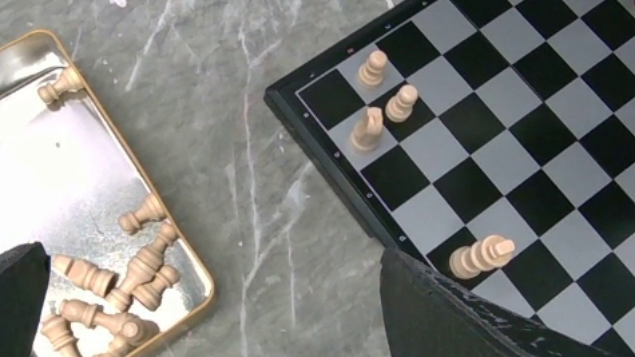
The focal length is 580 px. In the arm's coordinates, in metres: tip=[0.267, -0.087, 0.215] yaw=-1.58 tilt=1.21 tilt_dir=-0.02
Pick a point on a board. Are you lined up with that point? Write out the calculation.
Board: at (550, 153)
Going straight down, the gripper lands at: (215, 332)
Error right in the picture ~ 0.206 m
Error up in the picture ~ 0.109 m
Picture right, in the arm's axes = (cos(yaw), sin(yaw)) = (cos(-1.58), sin(-1.58)) = (-0.009, -1.000)
Picture up, in the arm's axes = (-sin(yaw), cos(yaw)) = (1.000, -0.009)
Move = error right * picture right + error up * picture up = 0.206 * (-0.009, -1.000) + 0.109 * (1.000, -0.009) = (0.107, -0.207) m
New position = tip + move = (0.267, -0.087) + (0.107, -0.207) = (0.374, -0.294) m
Length of the move = sqrt(0.107**2 + (-0.207)**2) = 0.233 m
Lined up (within 0.02 m)? 0.233 >= 0.02, so no
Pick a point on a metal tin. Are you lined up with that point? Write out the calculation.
Metal tin: at (58, 177)
Going straight down, the gripper lands at: (215, 332)
Error right in the picture ~ -0.102 m
Error up in the picture ~ 0.093 m
Picture right, in the arm's axes = (cos(yaw), sin(yaw)) = (cos(-1.58), sin(-1.58)) = (-0.009, -1.000)
Picture up, in the arm's axes = (-sin(yaw), cos(yaw)) = (1.000, -0.009)
Move = error right * picture right + error up * picture up = -0.102 * (-0.009, -1.000) + 0.093 * (1.000, -0.009) = (0.094, 0.101) m
New position = tip + move = (0.267, -0.087) + (0.094, 0.101) = (0.361, 0.014) m
Length of the move = sqrt(0.094**2 + 0.101**2) = 0.138 m
Lined up (within 0.02 m)? 0.138 >= 0.02, so no
